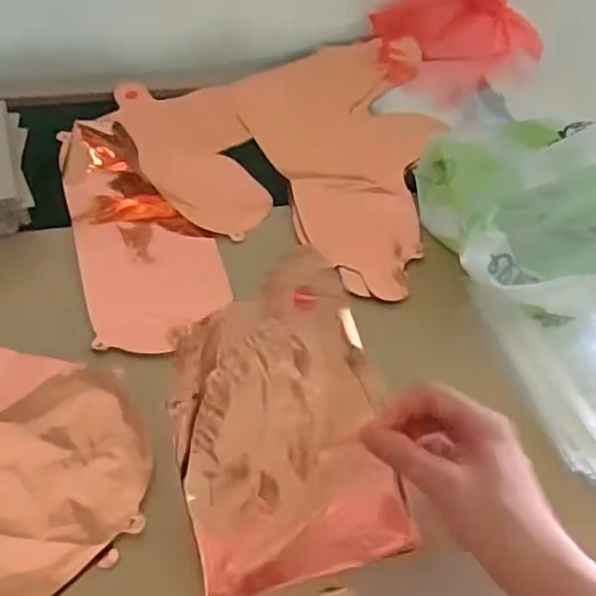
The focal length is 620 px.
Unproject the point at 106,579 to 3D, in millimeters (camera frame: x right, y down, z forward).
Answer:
(-118, 173, 384)

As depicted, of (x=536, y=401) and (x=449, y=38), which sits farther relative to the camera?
(x=449, y=38)

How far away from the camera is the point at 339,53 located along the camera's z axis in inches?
34.10

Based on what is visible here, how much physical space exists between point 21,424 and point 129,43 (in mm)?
629

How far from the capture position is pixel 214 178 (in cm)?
66.5

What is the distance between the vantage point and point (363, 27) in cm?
90.8

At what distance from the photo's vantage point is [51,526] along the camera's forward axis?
397 millimetres

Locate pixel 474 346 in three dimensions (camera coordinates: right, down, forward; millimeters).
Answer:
(144, 39, 509)

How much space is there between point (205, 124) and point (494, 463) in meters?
0.55

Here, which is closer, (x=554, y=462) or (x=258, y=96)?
(x=554, y=462)

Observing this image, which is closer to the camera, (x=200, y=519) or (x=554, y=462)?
(x=200, y=519)

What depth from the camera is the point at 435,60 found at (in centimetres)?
81.9

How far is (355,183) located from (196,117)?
0.22 metres

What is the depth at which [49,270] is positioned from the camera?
1.976ft

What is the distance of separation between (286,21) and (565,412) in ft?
2.26

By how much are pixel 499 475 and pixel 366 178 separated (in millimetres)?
408

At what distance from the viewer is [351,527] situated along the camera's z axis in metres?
0.38

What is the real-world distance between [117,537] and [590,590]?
27.2 centimetres

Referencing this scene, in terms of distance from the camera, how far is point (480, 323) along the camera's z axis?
53.1 cm

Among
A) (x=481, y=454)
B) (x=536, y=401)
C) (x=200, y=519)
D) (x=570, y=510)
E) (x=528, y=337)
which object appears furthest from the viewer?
(x=528, y=337)

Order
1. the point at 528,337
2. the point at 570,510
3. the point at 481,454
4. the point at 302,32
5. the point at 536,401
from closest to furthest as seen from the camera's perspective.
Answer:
1. the point at 481,454
2. the point at 570,510
3. the point at 536,401
4. the point at 528,337
5. the point at 302,32

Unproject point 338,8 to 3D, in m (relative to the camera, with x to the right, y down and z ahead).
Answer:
(0.059, -0.422, 0.909)

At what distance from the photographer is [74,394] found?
0.45 metres
